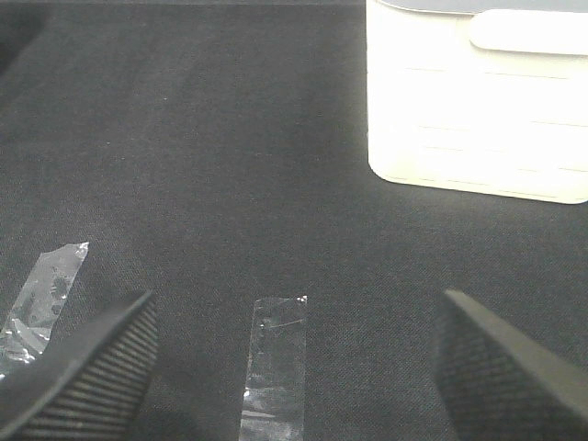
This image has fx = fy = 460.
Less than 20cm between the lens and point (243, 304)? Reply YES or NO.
NO
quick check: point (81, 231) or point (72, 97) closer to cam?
Point (81, 231)
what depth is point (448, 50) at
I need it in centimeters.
33.1cm
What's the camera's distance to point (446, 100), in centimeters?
36.8cm
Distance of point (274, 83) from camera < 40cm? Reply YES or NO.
NO
